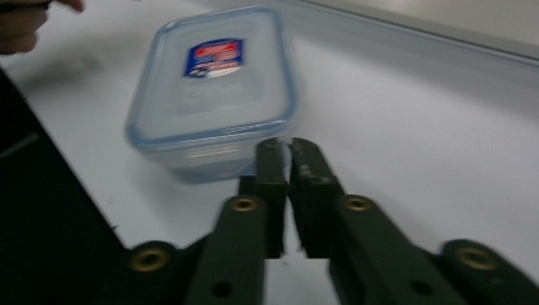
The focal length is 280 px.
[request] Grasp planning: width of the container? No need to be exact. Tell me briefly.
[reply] Around 0.09 m across.
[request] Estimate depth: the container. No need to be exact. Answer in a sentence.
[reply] Its depth is about 0.15 m.
